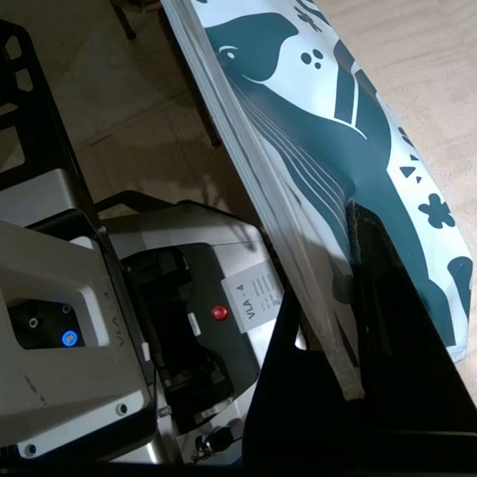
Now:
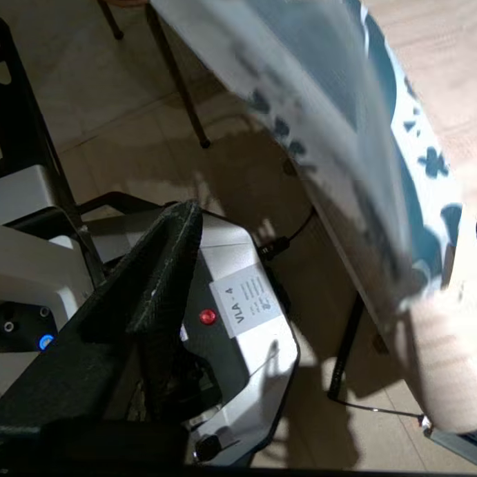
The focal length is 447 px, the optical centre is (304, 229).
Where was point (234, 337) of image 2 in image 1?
[245, 333]
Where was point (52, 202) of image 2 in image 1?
[72, 204]
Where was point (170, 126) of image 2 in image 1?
[182, 125]
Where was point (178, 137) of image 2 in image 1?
[188, 138]
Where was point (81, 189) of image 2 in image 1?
[97, 188]
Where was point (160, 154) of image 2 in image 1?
[172, 153]
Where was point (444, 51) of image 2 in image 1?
[446, 65]
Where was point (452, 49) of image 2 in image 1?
[454, 63]
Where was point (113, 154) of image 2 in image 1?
[126, 152]
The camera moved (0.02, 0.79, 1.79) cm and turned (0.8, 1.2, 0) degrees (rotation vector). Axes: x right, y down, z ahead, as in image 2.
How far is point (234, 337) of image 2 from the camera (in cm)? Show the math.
Same point in image 1: (245, 333)
Lens distortion: small
Without the rotation = (245, 333) rotated by (-0.8, -1.2, 0) degrees = (235, 340)
Shift in y = 340 - 337 = 3 px, too small to triangulate
Estimated depth ≈ 74.9 cm
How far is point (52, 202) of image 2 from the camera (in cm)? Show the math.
Same point in image 1: (72, 204)
Lens distortion: small
Without the rotation = (72, 204) rotated by (-0.8, -1.2, 0) degrees = (60, 210)
Shift in x = 60 - 52 = 8 px, too small to triangulate
Estimated depth ≈ 46.4 cm
